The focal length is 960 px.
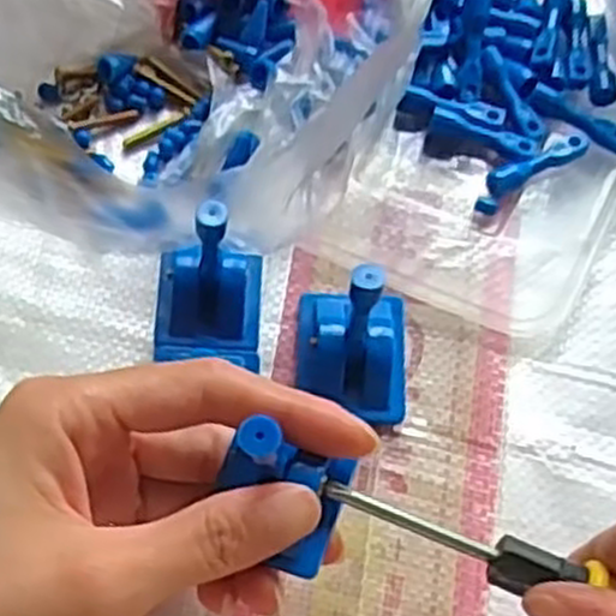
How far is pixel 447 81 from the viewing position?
14.34 inches

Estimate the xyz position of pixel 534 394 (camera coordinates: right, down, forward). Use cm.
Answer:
(7.2, 2.9, 32.1)

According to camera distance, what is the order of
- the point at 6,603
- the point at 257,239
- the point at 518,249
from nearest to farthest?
the point at 6,603 → the point at 257,239 → the point at 518,249

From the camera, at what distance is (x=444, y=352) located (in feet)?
1.067

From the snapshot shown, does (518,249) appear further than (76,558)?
Yes

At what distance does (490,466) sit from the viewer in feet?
1.008

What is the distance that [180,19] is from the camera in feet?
1.201

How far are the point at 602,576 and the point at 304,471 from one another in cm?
7.5

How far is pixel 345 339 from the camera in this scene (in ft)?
0.991

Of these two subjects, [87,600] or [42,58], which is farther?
[42,58]

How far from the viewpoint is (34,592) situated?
0.203m

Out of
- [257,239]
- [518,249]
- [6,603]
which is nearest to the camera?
[6,603]

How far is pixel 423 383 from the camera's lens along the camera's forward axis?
32.0cm

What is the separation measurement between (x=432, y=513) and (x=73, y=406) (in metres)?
0.124

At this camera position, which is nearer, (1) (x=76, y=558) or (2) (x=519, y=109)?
(1) (x=76, y=558)

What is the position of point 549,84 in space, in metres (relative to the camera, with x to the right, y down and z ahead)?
(0.083, -0.077, 0.368)

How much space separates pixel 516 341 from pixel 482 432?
3.5 centimetres

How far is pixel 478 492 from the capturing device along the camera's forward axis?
0.303m

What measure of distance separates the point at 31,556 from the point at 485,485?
0.152 metres

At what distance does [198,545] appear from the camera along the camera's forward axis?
0.223 metres

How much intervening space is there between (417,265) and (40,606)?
18.5cm

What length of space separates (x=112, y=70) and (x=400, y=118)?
10.5cm

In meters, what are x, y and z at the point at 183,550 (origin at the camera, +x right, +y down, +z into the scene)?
(-0.029, 0.057, 0.221)
